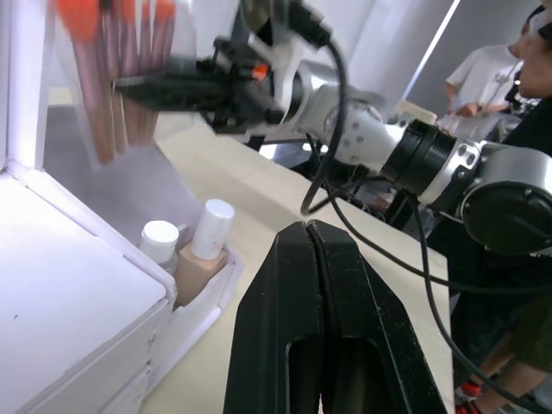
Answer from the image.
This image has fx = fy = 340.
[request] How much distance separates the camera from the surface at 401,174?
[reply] About 11.3 inches
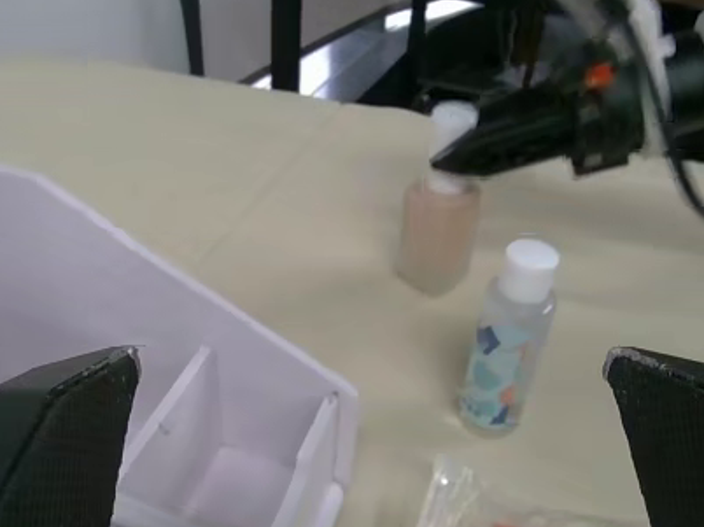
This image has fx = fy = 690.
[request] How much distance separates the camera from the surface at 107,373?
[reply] About 3.4 inches
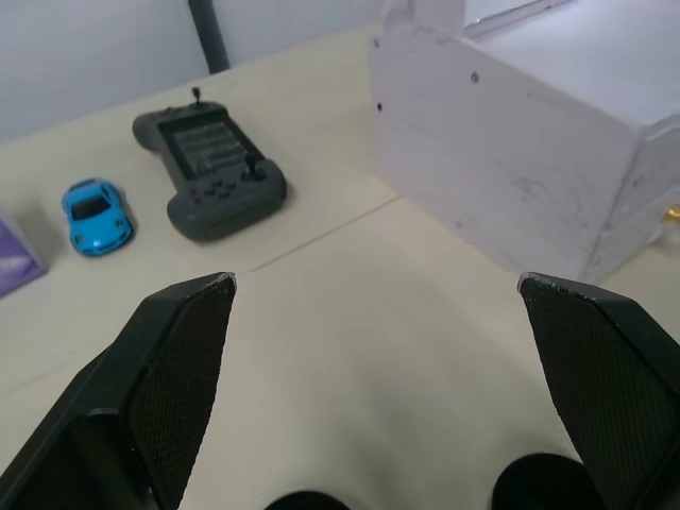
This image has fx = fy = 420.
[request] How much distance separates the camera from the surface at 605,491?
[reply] About 2.7 inches
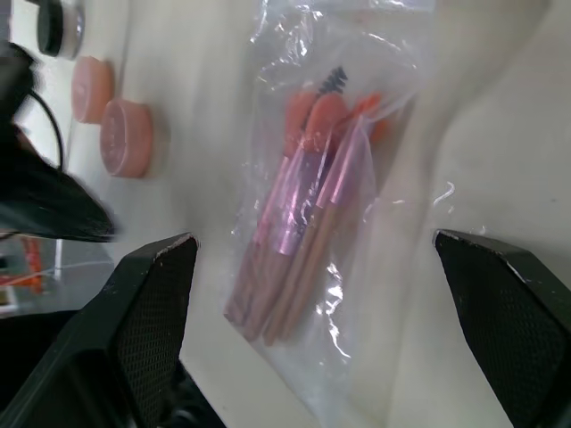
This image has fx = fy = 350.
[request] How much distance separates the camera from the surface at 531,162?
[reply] About 3.4 inches
